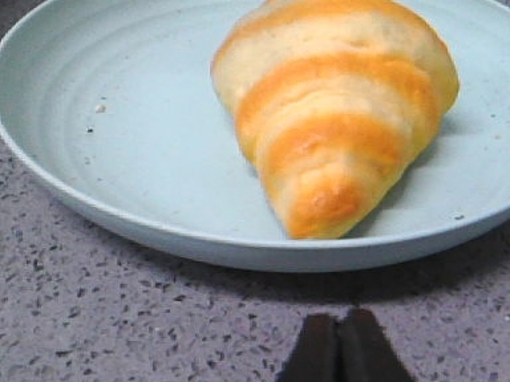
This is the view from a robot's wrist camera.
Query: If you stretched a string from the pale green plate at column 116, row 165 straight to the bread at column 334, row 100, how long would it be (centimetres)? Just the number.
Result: 7.8
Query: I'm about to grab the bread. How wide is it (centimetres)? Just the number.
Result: 7.4
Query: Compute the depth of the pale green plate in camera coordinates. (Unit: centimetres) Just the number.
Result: 21.4
